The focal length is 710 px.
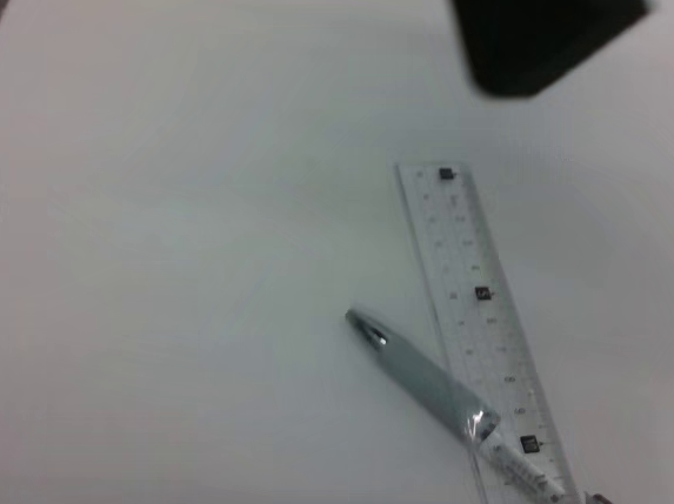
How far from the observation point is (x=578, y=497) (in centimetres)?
20.6

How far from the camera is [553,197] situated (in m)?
0.256

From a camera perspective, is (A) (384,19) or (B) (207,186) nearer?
(B) (207,186)

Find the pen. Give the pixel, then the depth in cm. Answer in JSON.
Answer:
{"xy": [425, 375], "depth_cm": 21.5}

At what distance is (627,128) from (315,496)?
18.0 cm

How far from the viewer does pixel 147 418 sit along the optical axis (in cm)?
20.7

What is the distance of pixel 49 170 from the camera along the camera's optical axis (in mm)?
241

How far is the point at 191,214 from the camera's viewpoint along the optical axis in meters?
0.238

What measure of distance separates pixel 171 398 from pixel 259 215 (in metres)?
0.067

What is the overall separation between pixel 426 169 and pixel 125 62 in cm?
11.7

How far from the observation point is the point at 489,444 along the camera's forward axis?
0.689 ft

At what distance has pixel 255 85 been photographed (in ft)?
0.871

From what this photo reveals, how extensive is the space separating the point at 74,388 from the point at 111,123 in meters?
0.094

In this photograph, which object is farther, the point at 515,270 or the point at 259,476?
the point at 515,270

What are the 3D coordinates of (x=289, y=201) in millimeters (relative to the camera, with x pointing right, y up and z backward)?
(-16, 17, -245)

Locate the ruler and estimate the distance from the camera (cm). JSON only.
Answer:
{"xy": [480, 317], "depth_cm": 23.1}

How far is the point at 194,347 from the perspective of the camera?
0.716 ft

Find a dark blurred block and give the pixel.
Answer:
(542, 19)

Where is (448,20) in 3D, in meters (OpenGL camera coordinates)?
(0.046, 0.095, -0.290)

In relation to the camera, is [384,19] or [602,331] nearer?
[602,331]
